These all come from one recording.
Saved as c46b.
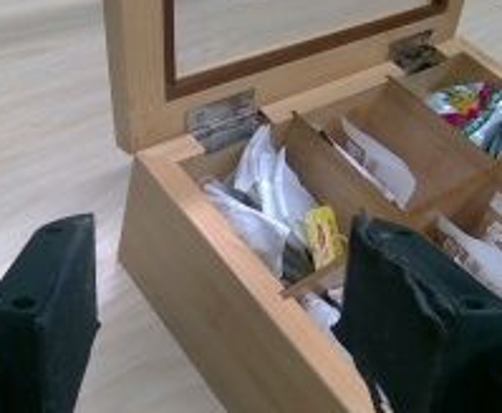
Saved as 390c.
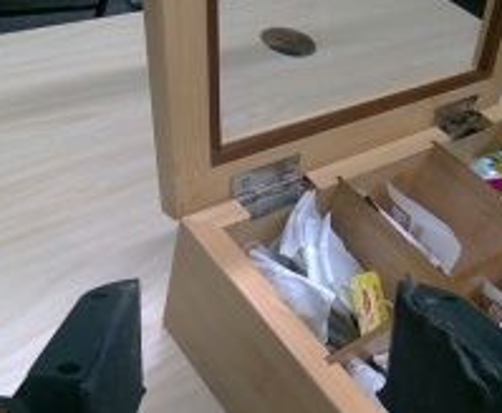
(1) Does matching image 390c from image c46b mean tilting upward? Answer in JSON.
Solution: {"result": "yes"}
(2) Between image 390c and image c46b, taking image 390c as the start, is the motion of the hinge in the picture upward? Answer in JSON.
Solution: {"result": "yes"}
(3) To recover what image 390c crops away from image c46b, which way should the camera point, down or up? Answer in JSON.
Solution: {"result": "down"}
